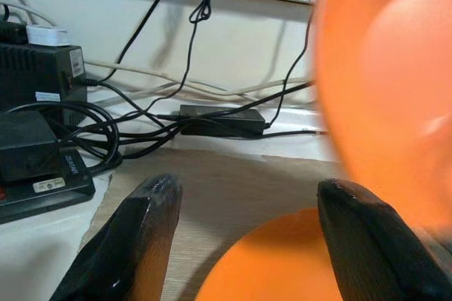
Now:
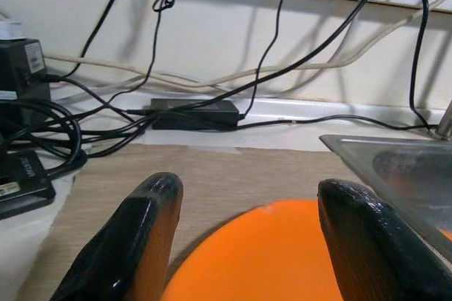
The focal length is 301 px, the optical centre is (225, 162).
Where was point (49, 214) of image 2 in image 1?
[89, 209]
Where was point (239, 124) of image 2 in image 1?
[264, 133]
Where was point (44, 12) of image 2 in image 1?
[87, 21]
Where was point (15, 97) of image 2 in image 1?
[58, 99]
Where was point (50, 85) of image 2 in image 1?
[87, 88]
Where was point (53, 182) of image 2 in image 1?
[93, 179]
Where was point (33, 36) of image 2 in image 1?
[76, 43]
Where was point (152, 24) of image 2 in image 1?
[186, 35]
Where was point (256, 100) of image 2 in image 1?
[282, 110]
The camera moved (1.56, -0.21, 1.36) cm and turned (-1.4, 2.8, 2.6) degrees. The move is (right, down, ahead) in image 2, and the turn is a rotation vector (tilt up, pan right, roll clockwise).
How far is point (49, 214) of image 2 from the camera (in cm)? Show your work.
Same point in image 1: (89, 209)
Lens distortion: small
With the camera's turn undone = (89, 209) rotated by (1.4, -2.8, -2.6) degrees = (74, 209)
Shift in x = 74 - 49 = 25 px
Pixels from centre = 74 - 225 = -151 px
Depth = (focal length * move right - pixels from centre * move ahead) / shift = (301 * 1.56 - (-151) * 1.36) / 25 = (469.56 - (-205.36)) / 25 = 674.92 / 25 = 27.0 cm
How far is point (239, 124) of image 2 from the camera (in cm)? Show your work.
Same point in image 1: (264, 133)
Lens distortion: small
With the camera's turn undone = (264, 133) rotated by (1.4, -2.8, -2.6) degrees = (248, 124)
Shift in x = 248 - 239 = 9 px, too small to triangulate
Estimated depth ≈ 48.8 cm
